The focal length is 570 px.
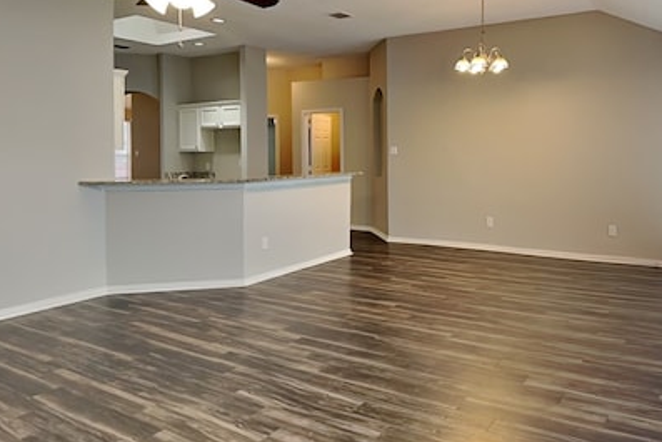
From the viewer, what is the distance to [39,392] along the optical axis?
306 centimetres

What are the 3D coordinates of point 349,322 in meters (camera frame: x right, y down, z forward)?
(0.14, 0.72, 4.13)

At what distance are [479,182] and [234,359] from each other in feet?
14.6

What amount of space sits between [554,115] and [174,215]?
4264 millimetres

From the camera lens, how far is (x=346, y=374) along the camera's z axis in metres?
3.16

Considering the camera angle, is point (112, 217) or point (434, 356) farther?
point (112, 217)

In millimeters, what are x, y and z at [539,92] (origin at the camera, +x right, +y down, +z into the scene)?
(2430, -1495, 6389)

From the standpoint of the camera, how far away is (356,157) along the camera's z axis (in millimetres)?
8948

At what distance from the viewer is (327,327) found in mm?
4029

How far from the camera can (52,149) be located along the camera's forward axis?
471 cm

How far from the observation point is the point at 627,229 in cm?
600

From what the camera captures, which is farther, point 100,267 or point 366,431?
point 100,267

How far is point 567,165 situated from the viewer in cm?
630

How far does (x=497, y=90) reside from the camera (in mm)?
6696

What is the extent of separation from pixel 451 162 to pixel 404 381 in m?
4.59

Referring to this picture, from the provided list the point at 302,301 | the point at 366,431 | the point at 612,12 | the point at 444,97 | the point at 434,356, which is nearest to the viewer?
the point at 366,431

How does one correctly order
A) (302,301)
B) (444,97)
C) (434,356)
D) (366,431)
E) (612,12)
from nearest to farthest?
(366,431)
(434,356)
(302,301)
(612,12)
(444,97)

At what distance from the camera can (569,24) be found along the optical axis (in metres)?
6.10

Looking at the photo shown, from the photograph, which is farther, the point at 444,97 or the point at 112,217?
the point at 444,97

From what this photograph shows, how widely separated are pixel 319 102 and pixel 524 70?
3746 millimetres

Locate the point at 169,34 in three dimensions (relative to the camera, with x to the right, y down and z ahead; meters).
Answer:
(-2.16, -2.53, 7.81)

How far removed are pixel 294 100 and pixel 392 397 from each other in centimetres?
739

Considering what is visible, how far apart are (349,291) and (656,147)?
3618mm
